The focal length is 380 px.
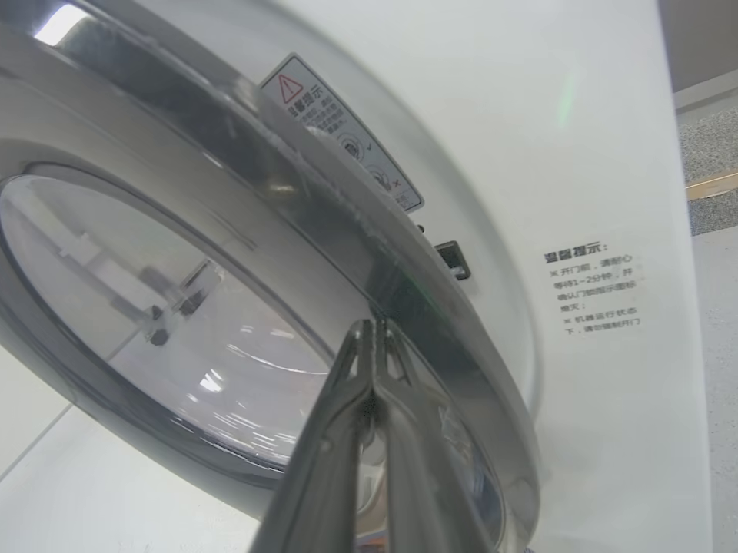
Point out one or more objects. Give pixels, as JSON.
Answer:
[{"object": "door", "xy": [314, 216]}, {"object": "white washing machine", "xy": [576, 154]}]

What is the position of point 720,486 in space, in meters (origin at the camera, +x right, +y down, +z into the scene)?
(0.422, 0.253, 0.430)

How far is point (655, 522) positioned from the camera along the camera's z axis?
0.776 feet

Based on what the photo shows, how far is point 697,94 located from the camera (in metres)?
0.838

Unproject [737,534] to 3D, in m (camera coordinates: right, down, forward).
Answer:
(0.408, 0.286, 0.390)

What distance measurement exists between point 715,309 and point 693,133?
0.424 meters

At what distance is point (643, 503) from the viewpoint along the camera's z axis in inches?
8.97

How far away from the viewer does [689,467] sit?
7.98 inches

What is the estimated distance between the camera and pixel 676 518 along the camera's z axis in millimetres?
228

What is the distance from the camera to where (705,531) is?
23.1 cm

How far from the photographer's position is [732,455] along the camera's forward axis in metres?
0.447

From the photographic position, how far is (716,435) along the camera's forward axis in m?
0.473
